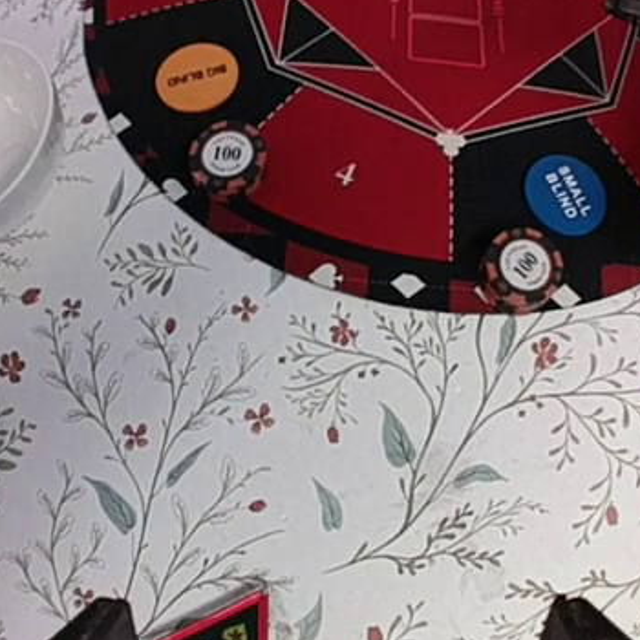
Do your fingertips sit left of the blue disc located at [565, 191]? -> Yes.
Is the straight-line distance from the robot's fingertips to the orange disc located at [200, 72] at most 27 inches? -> Yes.
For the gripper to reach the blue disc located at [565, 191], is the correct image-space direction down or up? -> Up.
